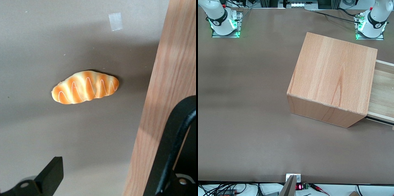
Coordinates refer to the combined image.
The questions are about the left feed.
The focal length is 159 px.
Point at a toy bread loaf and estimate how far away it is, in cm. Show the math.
Location: (85, 87)
Edges: (51, 94), (116, 78)
Size in the image = sqrt((116 - 51)^2 + (94 - 78)^2) = 67 px
Physical size ≈ 13.4 cm
Depth = focal length * physical size / size in the image = 159 * 13.4 / 67 = 31.8 cm
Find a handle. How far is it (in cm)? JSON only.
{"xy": [180, 122], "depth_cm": 9.9}
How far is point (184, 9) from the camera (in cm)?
13.8
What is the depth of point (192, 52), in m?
0.131
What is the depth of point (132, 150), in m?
0.455
